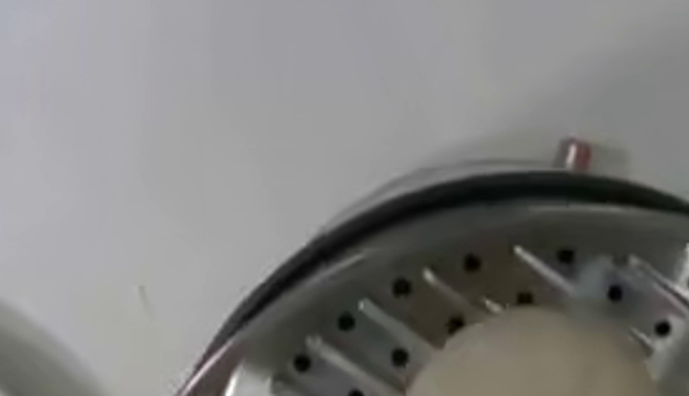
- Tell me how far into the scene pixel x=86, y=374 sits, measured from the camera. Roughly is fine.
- About 0.47 meters from the camera.
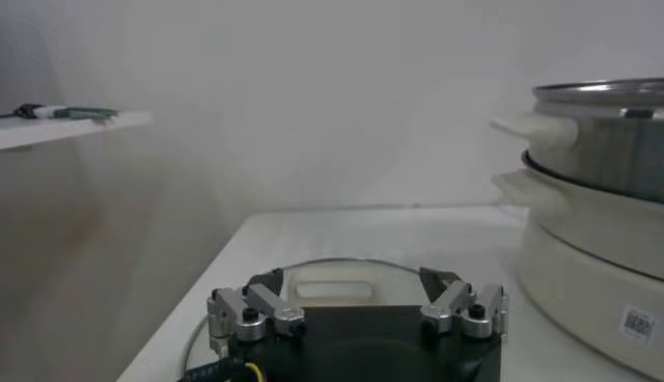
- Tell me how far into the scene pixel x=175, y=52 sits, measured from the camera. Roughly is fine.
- About 0.61 meters from the camera.
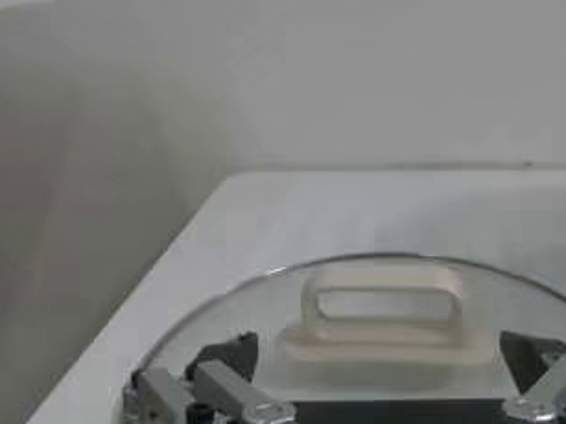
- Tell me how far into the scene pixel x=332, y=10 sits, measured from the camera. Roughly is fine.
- About 0.61 meters from the camera.
